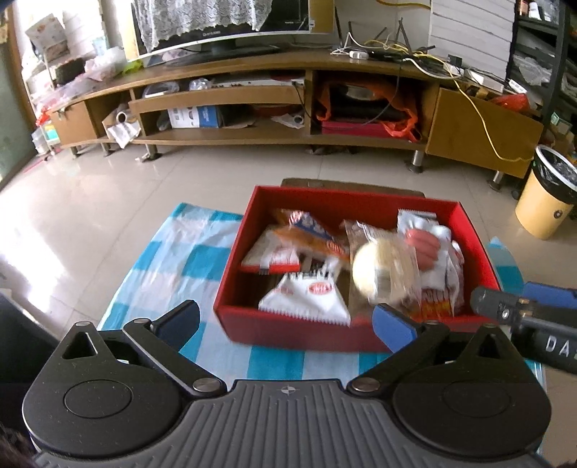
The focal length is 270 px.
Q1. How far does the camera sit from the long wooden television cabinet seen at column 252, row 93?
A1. About 73.9 cm

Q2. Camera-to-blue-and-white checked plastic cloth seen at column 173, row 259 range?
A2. About 34.2 cm

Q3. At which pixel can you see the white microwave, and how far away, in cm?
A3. No white microwave in view, so I can't say.

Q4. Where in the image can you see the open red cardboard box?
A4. column 360, row 205

